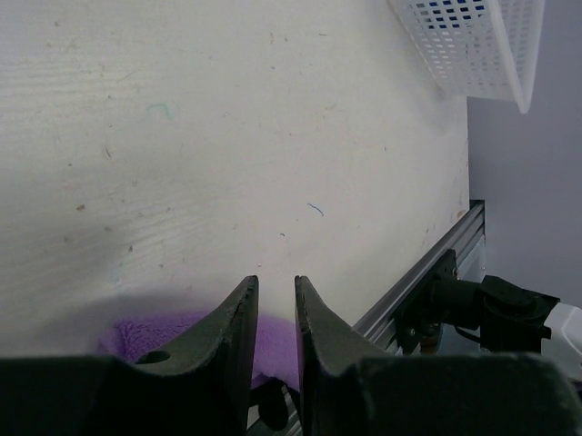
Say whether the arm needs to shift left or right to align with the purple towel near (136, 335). Left.
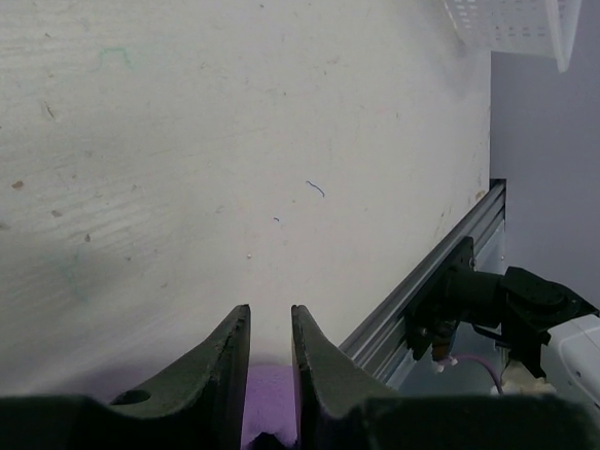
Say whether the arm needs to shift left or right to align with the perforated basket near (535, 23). Right.
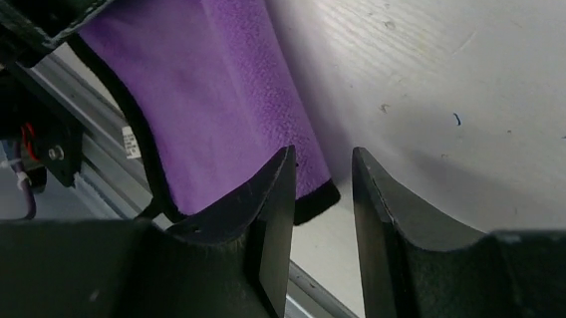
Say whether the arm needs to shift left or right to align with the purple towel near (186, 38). Left.
